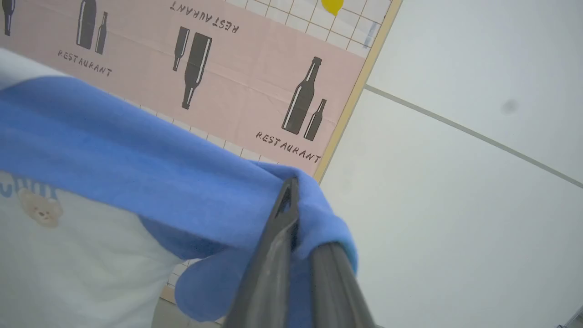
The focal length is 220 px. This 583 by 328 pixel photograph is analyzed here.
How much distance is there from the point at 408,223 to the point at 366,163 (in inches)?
10.96

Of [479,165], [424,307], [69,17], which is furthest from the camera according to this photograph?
[424,307]

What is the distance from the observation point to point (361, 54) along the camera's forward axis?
58.5 cm

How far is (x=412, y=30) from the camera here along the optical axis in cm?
65.9

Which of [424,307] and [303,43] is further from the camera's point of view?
[424,307]

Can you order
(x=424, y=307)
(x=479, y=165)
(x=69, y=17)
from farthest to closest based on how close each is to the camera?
(x=424, y=307)
(x=479, y=165)
(x=69, y=17)

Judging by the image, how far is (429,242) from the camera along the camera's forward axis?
831 mm

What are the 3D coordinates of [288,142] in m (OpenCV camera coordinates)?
(-0.009, -0.054, 0.615)

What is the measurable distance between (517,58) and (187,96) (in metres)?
1.00

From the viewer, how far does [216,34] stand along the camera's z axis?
57.1 cm

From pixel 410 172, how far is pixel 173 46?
81.8 centimetres

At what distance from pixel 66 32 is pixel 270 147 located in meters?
0.63

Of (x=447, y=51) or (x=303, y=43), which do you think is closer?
(x=303, y=43)

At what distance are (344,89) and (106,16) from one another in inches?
25.51

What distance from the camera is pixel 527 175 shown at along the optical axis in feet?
2.50

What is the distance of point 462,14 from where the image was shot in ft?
2.14

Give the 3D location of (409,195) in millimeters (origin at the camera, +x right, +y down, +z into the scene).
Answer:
(416, 117, 793)

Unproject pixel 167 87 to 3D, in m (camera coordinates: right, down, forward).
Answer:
(-0.334, -0.201, 0.596)

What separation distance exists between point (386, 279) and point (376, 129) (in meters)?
0.59

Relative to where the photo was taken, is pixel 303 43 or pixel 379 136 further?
pixel 379 136

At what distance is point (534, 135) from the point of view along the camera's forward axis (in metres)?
0.73

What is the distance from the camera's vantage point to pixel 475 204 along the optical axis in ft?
2.60

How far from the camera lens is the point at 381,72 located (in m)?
0.68
